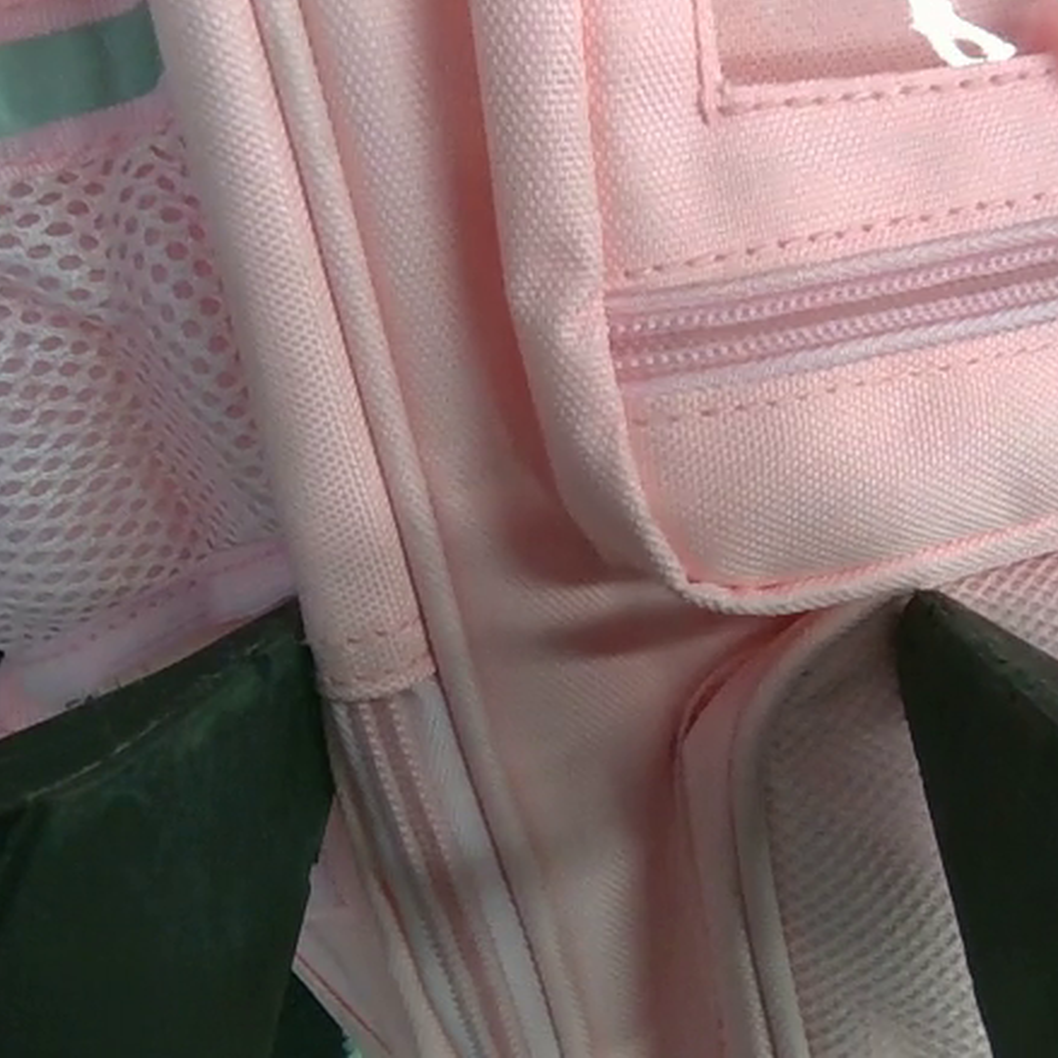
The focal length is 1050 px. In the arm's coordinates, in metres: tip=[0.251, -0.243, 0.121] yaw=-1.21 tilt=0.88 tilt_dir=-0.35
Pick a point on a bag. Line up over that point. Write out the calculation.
Bag: at (726, 273)
Where the gripper would land: (625, 613)
Gap right in the picture: about -0.002 m
Gap up in the picture: about 0.049 m
Picture right, in the arm's axes = (cos(yaw), sin(yaw)) = (cos(-1.21), sin(-1.21)) = (0.353, -0.936)
Picture up, in the arm's axes = (-sin(yaw), cos(yaw)) = (0.936, 0.353)
Move = gap right * picture right + gap up * picture up = -0.002 * (0.353, -0.936) + 0.049 * (0.936, 0.353) = (0.045, 0.019) m
Target = tip + move = (0.251, -0.243) + (0.045, 0.019) = (0.296, -0.224) m
Length of the move = sqrt(0.045^2 + 0.019^2) = 0.049 m
Lined up before the move (within 0.02 m)? 0.049 >= 0.02, so no
